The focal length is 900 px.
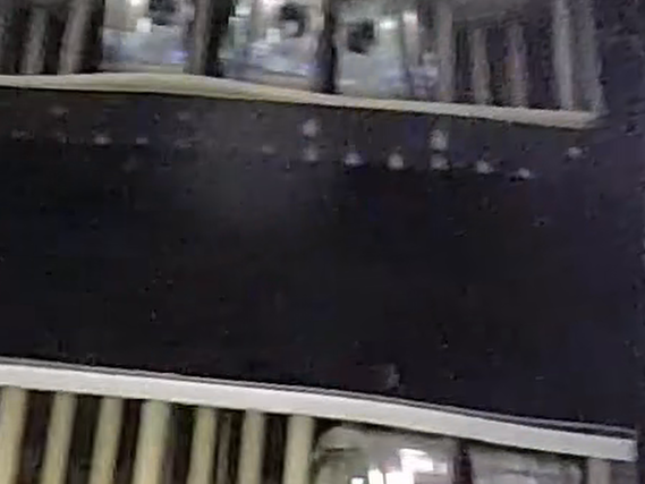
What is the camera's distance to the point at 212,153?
621 millimetres

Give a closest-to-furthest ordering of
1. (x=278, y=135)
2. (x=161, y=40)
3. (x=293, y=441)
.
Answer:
(x=293, y=441) < (x=161, y=40) < (x=278, y=135)

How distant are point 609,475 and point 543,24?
30.3 centimetres

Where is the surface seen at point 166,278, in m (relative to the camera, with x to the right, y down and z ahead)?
(-0.116, 0.027, 0.651)

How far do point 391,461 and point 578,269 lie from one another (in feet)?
0.70

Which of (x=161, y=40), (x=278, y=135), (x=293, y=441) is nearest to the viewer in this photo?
(x=293, y=441)

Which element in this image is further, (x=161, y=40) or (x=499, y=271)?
(x=499, y=271)

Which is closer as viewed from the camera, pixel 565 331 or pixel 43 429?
pixel 43 429

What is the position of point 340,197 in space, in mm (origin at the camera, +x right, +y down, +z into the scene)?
(10, -30, 625)

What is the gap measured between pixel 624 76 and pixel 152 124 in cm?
30.2

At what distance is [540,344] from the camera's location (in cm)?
61.8

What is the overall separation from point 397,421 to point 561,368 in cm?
15.8

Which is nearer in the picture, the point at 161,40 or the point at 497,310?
the point at 161,40

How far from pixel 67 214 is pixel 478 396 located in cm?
31.5

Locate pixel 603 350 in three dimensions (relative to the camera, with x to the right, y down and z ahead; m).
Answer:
(0.173, 0.069, 0.595)

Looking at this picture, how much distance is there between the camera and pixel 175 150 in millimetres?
621

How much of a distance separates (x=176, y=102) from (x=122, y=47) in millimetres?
69

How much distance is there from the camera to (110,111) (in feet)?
2.00

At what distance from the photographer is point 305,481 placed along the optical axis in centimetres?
49.5

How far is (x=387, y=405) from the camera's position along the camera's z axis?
0.50 m

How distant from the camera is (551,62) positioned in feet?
2.09

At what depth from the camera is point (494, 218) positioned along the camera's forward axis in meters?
0.63

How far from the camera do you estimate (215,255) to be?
25.44 inches
